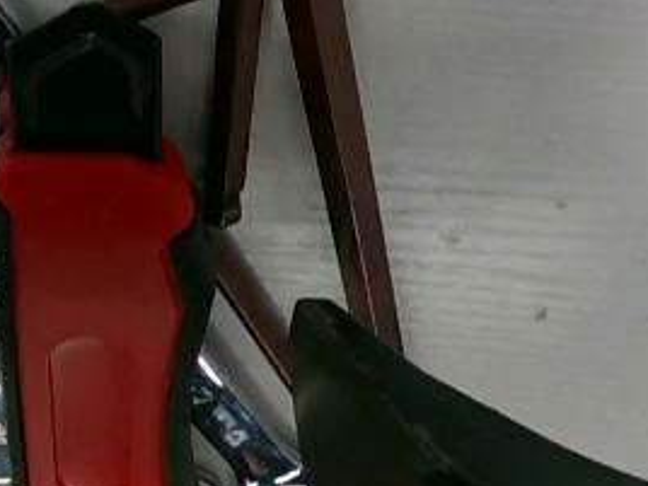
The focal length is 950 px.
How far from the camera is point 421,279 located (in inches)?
6.64

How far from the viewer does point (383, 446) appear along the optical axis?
0.304ft

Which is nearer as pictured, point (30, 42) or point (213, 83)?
point (30, 42)

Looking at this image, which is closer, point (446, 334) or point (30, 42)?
point (30, 42)

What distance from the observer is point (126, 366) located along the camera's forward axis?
0.465 feet

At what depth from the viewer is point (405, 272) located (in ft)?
0.549

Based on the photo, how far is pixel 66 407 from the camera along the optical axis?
0.146 meters

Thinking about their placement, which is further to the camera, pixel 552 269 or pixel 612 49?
pixel 552 269

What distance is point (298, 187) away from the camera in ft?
0.503

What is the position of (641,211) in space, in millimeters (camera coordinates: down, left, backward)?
(-5, -50, -163)

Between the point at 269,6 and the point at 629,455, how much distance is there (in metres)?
0.125

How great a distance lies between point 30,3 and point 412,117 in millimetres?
59

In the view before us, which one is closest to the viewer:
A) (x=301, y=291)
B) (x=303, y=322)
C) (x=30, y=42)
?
(x=30, y=42)

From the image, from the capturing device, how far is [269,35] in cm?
13.5

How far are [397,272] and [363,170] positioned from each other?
25 mm

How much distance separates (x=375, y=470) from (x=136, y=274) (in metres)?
0.050

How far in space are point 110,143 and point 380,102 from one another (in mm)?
44

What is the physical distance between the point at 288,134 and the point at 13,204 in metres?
0.045

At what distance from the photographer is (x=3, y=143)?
12.2cm

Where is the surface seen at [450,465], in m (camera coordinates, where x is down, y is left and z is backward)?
(0.019, -0.010, -0.084)

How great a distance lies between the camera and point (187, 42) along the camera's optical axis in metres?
0.133

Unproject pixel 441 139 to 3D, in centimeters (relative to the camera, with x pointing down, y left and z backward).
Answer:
(-1.6, -1.7, -15.0)

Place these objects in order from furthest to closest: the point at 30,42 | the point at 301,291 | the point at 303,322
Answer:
the point at 301,291
the point at 303,322
the point at 30,42
